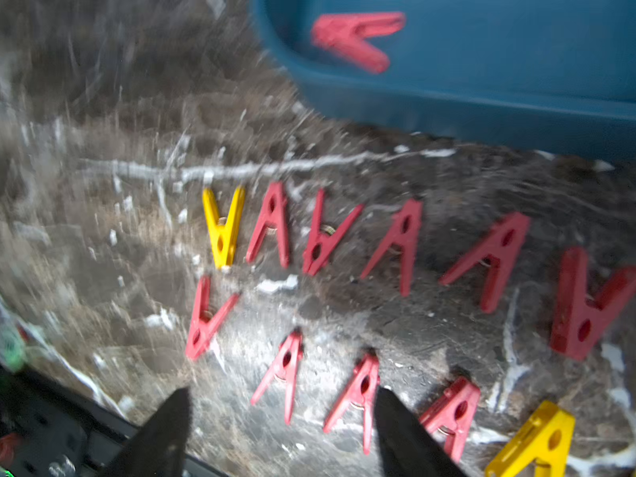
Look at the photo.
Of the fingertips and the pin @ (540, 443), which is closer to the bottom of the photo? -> The pin @ (540, 443) is nearer the bottom of the photo than the fingertips.
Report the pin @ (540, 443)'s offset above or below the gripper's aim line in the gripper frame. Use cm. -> Go 6.6 cm down.
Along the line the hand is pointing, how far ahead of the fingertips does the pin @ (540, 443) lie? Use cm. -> Approx. 2.3 cm.
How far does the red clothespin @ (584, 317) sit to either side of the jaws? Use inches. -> Something like 6.3 in to the right.
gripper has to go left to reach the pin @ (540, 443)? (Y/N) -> N
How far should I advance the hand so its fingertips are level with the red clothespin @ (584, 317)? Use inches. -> 2.0 in in the pointing direction.
